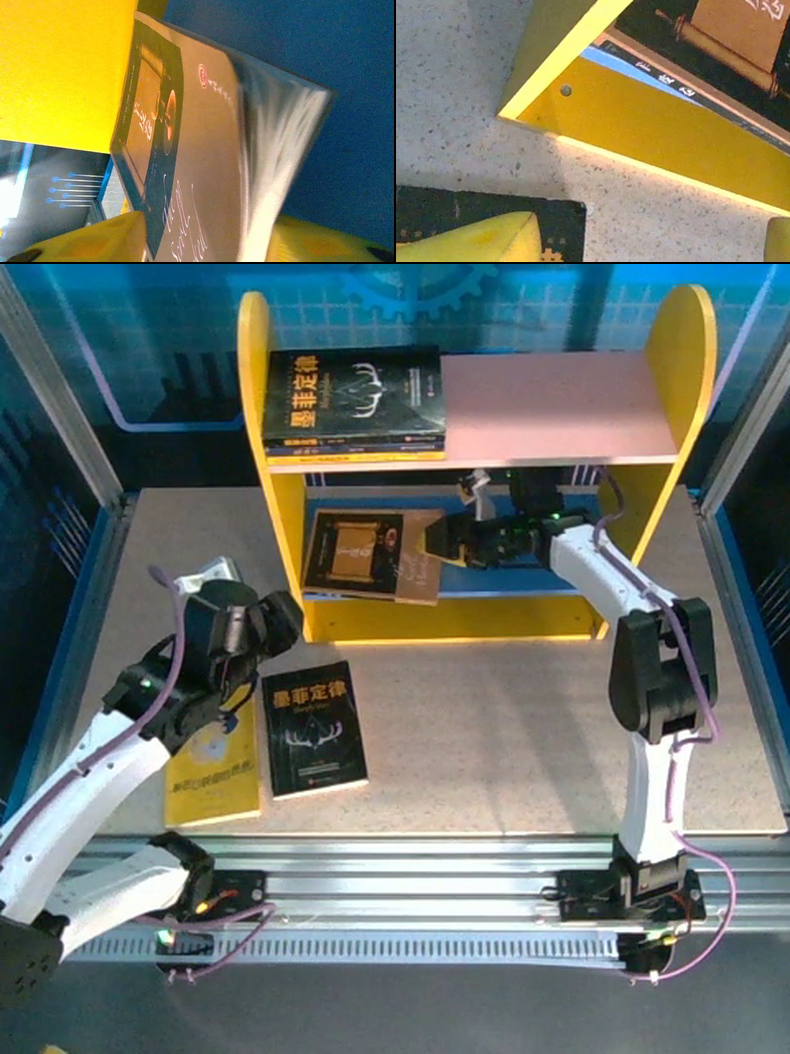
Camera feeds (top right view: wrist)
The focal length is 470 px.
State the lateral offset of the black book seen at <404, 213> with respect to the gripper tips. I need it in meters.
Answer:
0.148 left
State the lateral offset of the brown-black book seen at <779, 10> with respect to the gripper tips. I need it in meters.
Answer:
0.072 right
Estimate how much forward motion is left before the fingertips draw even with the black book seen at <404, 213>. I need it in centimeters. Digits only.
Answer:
13.9
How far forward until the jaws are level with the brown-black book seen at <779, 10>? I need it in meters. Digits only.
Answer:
0.187
